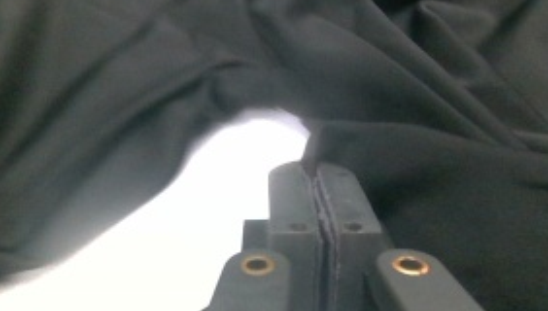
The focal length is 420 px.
> Could you estimate how much farther the spot at pixel 222,173 is from the camera than the fabric @ 488,191?
a. 20 mm b. 30 mm
b.
> how far is the spot at pixel 160,218 from the fabric @ 488,191 in real life
a. 326 mm b. 91 mm c. 172 mm d. 618 mm
b.
> is the camera less than 60 mm away from the spot at pixel 72,90
a. Yes b. No
b.
> Give me the direct distance from the spot at pixel 72,90 to the spot at pixel 160,156.
a. 47 mm b. 31 mm
a.
